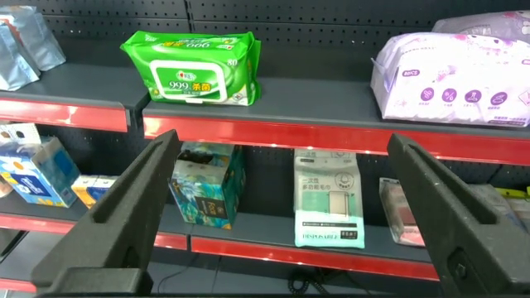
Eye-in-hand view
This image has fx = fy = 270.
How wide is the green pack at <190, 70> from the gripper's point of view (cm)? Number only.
10.7
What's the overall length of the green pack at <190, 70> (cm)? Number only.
18.3
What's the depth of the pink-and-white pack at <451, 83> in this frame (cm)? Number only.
37.1
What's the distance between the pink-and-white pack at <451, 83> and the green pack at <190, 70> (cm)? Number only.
36.8
